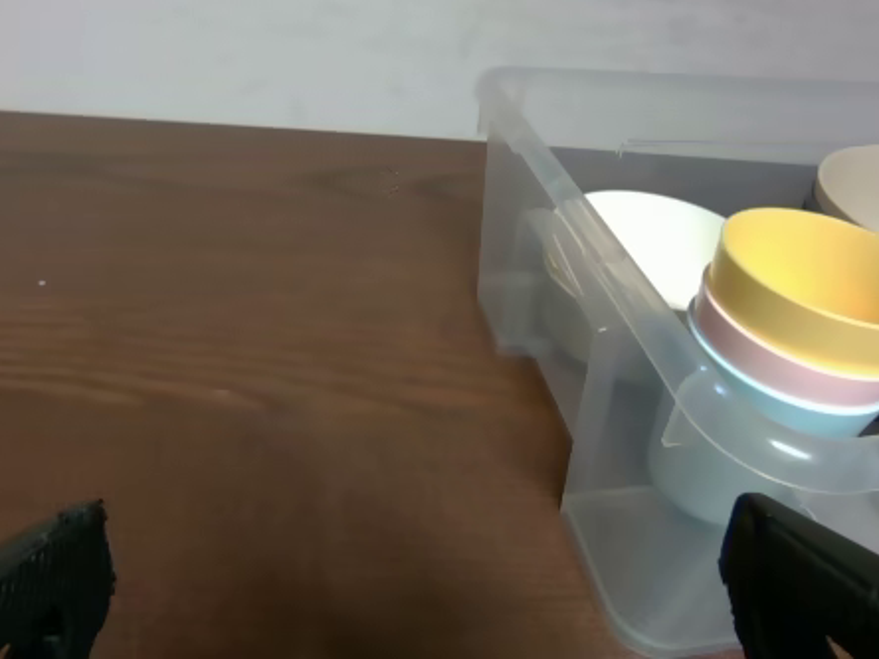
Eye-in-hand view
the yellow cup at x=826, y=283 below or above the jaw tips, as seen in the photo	above
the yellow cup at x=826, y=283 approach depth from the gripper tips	147 mm
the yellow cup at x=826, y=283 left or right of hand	right
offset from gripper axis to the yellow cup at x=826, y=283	right: 158 mm / down: 26 mm
